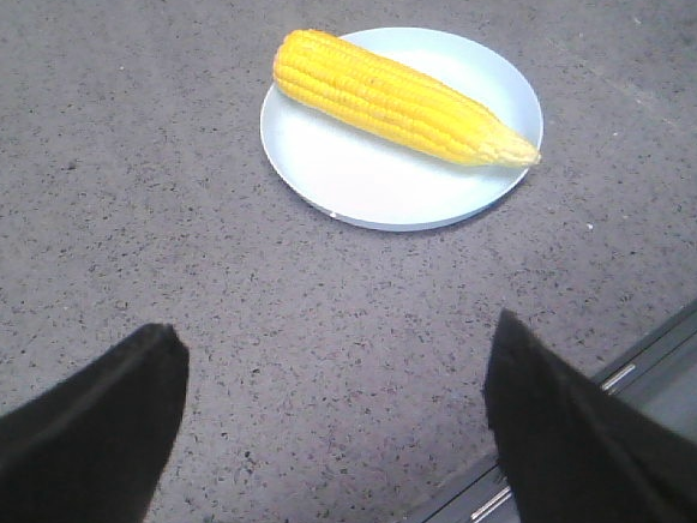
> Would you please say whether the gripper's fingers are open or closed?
Open
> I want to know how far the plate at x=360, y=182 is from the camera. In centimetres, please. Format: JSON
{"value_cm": 37.1}
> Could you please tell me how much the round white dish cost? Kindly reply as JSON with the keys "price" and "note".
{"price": null, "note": "The price can't be told from the photo."}
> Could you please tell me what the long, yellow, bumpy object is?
An ear of corn
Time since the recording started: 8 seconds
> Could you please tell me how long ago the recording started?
The recording started 8 seconds ago.
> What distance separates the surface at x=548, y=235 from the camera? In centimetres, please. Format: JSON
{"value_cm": 35.0}
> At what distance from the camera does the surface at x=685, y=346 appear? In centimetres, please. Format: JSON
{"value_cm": 31.1}
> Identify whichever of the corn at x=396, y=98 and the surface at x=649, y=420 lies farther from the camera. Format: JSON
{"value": "corn at x=396, y=98"}
